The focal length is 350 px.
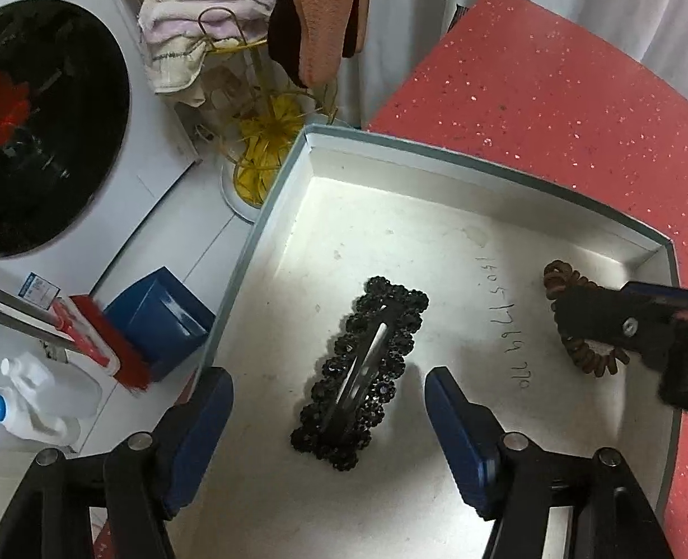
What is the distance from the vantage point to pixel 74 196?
1.803 ft

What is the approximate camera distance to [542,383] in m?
0.134

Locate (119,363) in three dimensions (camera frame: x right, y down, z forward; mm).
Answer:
(-391, 146, 503)

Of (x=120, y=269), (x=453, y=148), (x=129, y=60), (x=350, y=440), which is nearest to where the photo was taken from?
(x=350, y=440)

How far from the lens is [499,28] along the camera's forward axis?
0.260 meters

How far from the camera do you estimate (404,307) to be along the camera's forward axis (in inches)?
5.75

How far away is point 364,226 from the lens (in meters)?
0.167

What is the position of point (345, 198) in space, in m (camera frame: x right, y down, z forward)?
(0.001, -0.041, 0.174)

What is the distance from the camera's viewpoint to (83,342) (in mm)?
473

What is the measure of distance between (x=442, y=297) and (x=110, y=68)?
0.719m

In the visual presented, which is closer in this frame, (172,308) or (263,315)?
(263,315)

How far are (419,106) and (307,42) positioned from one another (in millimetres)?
295

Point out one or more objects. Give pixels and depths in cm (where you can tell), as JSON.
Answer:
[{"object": "brown spiral hair tie", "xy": [583, 355]}, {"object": "white shallow box", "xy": [482, 166], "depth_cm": 14.4}, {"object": "plastic jug", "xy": [40, 399], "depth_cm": 47.6}, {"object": "washing machine", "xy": [6, 124]}, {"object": "black beaded hair clip", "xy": [361, 371], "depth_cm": 13.4}, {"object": "blue dustpan", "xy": [157, 317], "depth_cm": 72.6}]

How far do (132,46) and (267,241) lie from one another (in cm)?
69.2

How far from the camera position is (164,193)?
825 mm

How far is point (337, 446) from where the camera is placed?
0.407 ft

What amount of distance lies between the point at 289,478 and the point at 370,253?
10.6 cm

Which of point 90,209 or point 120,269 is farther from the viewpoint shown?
point 120,269
